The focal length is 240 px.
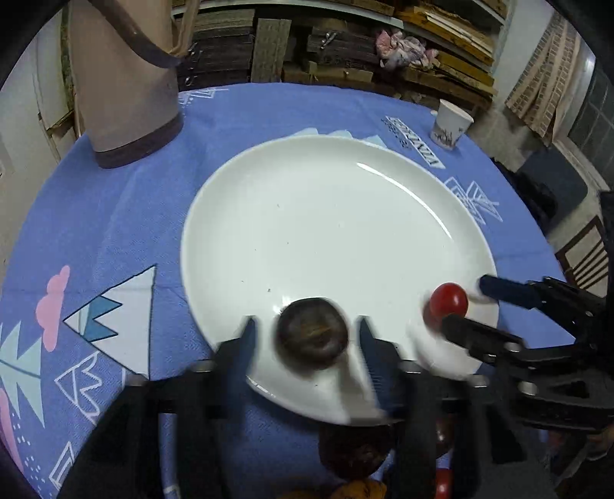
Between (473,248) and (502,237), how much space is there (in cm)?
13.0

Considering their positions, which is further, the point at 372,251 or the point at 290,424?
the point at 372,251

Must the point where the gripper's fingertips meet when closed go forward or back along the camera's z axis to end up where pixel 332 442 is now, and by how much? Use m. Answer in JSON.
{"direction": "back", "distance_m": 0.028}

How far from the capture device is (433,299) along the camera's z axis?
0.497 ft

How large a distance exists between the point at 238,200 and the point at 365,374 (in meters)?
0.163

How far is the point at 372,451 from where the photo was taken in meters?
0.099

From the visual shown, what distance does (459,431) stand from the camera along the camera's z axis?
0.153 feet

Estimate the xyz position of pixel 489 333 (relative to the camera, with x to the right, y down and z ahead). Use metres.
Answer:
(0.096, 0.038, 0.094)

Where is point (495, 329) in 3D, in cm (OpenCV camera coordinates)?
(10.0, 3.6, 9.3)

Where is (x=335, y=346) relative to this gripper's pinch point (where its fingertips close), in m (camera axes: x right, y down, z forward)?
(0.015, 0.011, -0.010)

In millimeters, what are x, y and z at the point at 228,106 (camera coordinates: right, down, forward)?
(-135, -263, 322)

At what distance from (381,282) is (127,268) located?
0.211 meters

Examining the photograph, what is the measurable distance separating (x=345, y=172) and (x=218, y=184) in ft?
0.432

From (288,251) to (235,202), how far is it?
0.199 ft

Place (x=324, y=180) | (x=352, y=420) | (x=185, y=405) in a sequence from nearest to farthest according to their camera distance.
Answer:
1. (x=185, y=405)
2. (x=352, y=420)
3. (x=324, y=180)

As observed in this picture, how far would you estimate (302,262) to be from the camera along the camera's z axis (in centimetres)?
17.8

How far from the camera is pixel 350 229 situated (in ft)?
0.664

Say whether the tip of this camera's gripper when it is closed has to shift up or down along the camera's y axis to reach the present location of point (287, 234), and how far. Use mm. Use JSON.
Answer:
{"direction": "up", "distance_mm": 57}

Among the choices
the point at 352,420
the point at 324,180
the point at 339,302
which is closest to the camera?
the point at 352,420

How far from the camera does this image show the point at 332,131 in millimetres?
312

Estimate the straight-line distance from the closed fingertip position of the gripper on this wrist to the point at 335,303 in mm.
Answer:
39

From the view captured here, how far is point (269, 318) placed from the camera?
0.483ft

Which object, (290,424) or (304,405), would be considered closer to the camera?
(304,405)

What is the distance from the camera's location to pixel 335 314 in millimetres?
130

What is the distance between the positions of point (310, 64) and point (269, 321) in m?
1.284

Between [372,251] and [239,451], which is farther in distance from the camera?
[372,251]

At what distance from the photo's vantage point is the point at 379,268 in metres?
0.186
